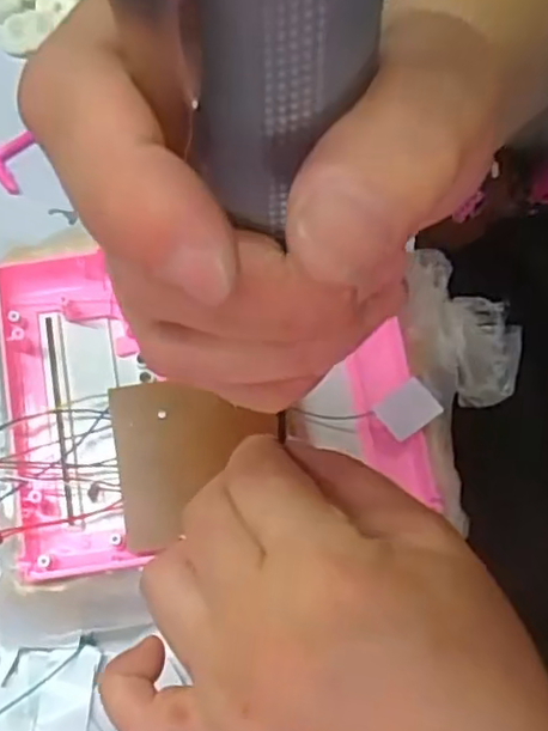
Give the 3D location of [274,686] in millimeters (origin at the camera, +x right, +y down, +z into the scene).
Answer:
(0, 84, 188)

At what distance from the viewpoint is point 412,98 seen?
12.4 centimetres

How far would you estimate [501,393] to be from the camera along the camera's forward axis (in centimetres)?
34.1

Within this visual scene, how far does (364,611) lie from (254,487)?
0.046 m

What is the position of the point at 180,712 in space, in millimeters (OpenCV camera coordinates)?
(-27, 98, 201)

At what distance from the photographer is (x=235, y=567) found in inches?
8.01

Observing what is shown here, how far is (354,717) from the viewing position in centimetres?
18.6

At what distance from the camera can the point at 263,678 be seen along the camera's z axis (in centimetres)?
18.8

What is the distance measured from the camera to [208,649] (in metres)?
0.199

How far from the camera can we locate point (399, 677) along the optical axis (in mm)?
184

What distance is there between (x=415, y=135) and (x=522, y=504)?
12.45 inches

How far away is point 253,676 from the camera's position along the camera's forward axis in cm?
18.9

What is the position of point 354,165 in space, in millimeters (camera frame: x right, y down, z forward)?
(11, -29, 119)

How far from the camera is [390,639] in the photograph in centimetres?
18.4
